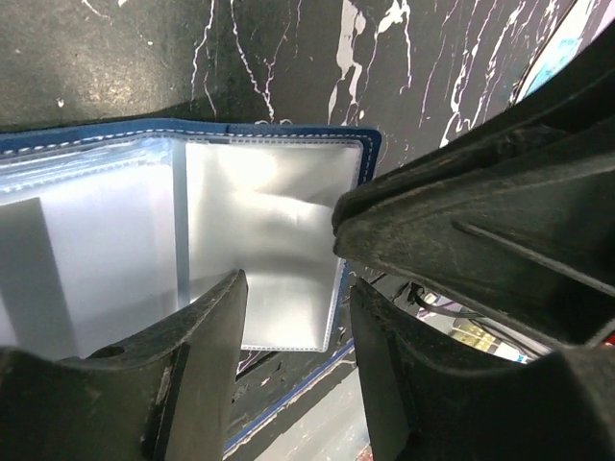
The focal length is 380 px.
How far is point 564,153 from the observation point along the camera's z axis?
0.300 feet

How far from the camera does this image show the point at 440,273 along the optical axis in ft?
0.376

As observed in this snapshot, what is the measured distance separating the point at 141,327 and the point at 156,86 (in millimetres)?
92

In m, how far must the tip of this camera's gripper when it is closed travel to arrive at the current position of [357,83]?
0.098

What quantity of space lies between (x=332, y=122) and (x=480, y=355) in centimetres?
13.1

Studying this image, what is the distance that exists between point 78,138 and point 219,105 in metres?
0.046

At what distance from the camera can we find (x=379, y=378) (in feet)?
0.295

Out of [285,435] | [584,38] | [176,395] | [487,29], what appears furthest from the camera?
[584,38]

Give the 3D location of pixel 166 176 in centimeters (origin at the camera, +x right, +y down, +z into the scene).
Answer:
(-4.5, -1.9, 12.5)

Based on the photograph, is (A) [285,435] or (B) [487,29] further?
(A) [285,435]

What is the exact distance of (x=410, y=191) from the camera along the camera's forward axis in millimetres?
110

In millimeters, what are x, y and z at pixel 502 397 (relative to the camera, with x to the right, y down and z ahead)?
(23, 18, 42)

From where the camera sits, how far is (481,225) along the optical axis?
104mm

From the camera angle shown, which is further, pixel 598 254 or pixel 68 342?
pixel 68 342

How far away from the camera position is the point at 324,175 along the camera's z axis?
0.130 m

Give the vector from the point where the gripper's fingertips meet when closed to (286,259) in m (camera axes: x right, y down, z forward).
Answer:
(-0.004, -0.008, 0.004)

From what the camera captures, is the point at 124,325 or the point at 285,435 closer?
the point at 124,325

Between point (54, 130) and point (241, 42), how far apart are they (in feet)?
0.206

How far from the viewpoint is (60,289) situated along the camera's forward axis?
0.380 feet

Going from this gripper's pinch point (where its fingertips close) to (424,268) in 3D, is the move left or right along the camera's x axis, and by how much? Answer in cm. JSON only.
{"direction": "right", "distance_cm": 3.9}

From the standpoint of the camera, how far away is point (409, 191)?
0.362 feet

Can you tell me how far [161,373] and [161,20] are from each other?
0.091 m

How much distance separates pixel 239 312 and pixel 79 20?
0.317 ft

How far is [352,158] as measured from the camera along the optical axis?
0.127 meters

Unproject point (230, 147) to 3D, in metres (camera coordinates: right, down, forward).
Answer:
(-0.023, -0.028, 0.125)

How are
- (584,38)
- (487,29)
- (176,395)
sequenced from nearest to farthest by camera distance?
(176,395)
(487,29)
(584,38)

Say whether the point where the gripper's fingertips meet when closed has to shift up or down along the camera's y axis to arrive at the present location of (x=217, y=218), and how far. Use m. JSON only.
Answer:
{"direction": "up", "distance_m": 0.024}
